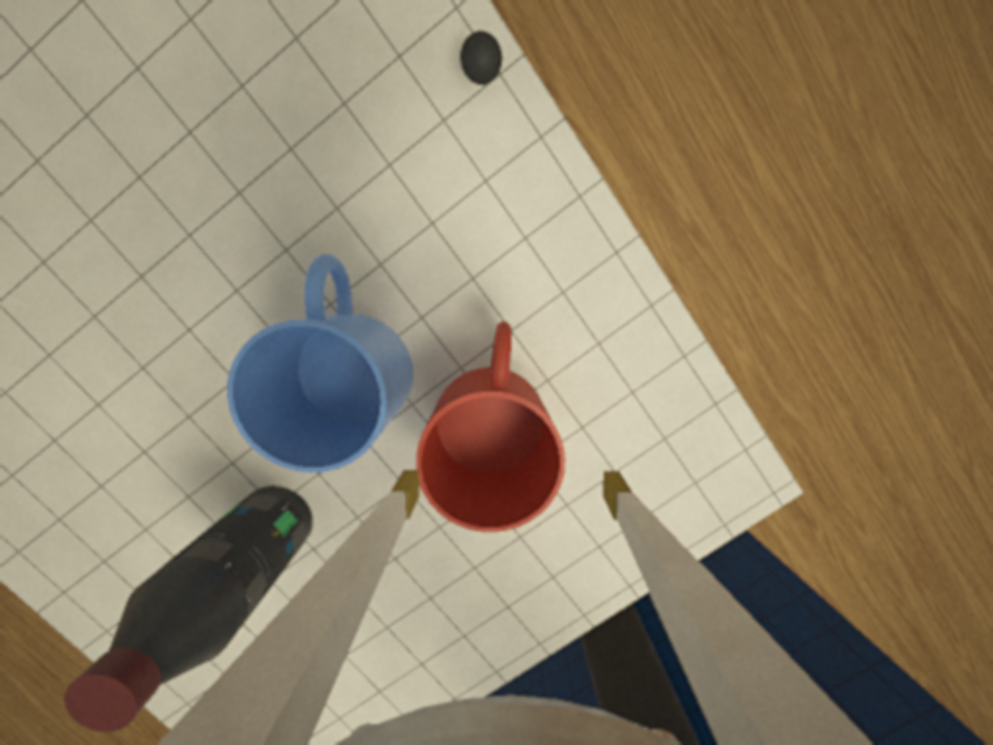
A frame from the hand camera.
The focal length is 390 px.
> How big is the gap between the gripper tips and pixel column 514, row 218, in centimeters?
19.0 centimeters.
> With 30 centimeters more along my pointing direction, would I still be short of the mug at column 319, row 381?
No.
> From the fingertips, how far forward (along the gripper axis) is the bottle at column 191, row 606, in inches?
0.9 inches.
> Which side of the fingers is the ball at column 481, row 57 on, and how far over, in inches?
Left by 0.7 inches.
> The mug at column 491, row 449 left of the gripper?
Yes.
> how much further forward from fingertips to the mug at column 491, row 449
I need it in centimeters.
13.6 centimeters.
